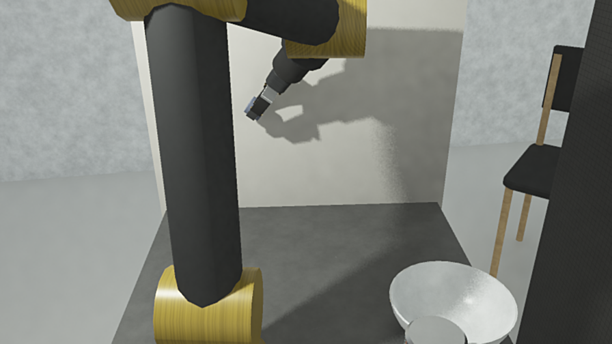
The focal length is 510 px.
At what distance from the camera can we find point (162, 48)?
18.98 inches

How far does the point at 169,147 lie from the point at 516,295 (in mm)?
1744

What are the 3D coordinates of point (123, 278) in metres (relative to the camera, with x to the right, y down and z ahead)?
(-0.727, 0.424, 2.034)

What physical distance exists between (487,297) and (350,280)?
224 mm

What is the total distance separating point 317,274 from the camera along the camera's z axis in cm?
89.6

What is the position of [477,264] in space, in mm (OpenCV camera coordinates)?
(701, 379, 2087)

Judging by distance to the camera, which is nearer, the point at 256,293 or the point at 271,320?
the point at 256,293

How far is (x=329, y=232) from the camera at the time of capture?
101.6 cm

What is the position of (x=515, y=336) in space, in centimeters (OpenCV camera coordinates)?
(71.1, 55.8, 172.9)

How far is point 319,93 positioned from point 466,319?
19.29 inches

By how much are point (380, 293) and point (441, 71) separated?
1.458 feet

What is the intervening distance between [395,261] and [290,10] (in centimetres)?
51.5

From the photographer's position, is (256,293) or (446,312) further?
(446,312)

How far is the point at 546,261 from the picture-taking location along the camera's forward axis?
1.171 metres

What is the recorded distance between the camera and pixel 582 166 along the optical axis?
3.329 feet

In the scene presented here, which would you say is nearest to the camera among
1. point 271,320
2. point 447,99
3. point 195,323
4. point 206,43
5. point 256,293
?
point 206,43

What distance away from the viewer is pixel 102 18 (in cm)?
251.3

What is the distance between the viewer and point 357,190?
110.0cm

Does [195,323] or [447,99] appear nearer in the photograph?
[195,323]

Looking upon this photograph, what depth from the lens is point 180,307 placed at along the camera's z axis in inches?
23.30

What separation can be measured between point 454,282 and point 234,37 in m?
0.580

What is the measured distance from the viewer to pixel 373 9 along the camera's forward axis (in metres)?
0.932

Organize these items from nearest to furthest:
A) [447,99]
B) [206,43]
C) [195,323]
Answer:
[206,43], [195,323], [447,99]
